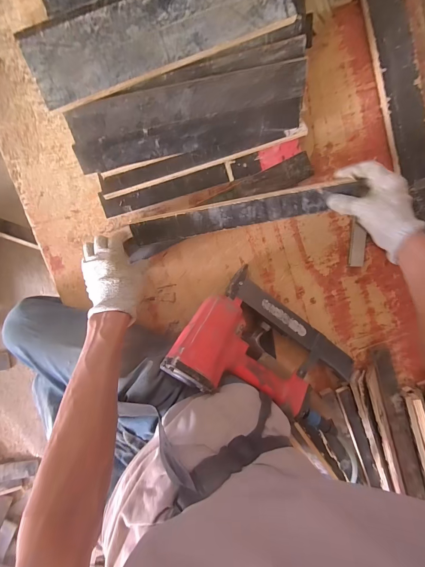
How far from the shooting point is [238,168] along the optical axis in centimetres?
52.0

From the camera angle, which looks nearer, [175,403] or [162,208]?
[175,403]

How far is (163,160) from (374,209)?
0.350 metres

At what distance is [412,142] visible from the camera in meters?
0.519

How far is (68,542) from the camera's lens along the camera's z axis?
253 millimetres

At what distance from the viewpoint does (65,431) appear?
0.325 m

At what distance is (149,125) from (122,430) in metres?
0.493

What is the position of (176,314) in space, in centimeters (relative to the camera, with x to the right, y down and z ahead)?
(-7.1, 6.1, 56.9)

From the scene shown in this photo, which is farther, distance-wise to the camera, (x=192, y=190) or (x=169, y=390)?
(x=192, y=190)

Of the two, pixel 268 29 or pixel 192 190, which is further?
pixel 192 190

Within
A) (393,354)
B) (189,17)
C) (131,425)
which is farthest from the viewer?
(393,354)

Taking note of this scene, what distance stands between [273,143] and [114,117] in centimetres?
26.6

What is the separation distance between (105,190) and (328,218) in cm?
42.0

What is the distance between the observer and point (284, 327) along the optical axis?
542 millimetres

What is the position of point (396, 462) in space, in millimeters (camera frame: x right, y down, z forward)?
(416, 404, 648)

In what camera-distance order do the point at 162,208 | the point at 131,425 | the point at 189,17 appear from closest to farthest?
the point at 189,17 → the point at 131,425 → the point at 162,208

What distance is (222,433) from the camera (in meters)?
0.414

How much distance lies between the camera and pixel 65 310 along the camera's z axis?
0.531 metres

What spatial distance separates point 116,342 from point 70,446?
0.455 ft

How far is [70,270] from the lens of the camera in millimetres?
548

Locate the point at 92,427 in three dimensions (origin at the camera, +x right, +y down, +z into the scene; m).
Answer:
(-0.139, 0.168, 0.335)

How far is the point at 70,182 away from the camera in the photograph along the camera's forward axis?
0.520m

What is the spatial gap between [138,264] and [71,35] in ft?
1.113
